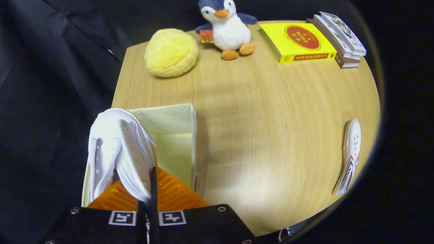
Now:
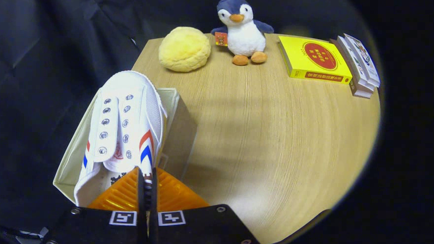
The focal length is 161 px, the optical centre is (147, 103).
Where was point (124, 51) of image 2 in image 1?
[104, 65]
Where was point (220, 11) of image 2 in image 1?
[204, 8]
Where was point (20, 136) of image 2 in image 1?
[20, 170]
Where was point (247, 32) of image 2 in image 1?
[232, 26]
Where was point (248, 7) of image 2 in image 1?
[231, 1]
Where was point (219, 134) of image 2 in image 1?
[230, 133]
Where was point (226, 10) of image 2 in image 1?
[210, 6]
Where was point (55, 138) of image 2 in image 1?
[55, 165]
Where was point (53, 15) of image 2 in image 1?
[22, 37]
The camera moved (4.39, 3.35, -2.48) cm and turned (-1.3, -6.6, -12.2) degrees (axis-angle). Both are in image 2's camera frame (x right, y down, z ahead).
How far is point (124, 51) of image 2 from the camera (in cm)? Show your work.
Match in image 1: (104, 65)
Lens distortion: too large to triangulate
Depth by eye: about 94.7 cm
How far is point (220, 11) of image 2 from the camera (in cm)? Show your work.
Match in image 1: (204, 8)
Lens distortion: too large to triangulate
Depth by eye: about 33.0 cm
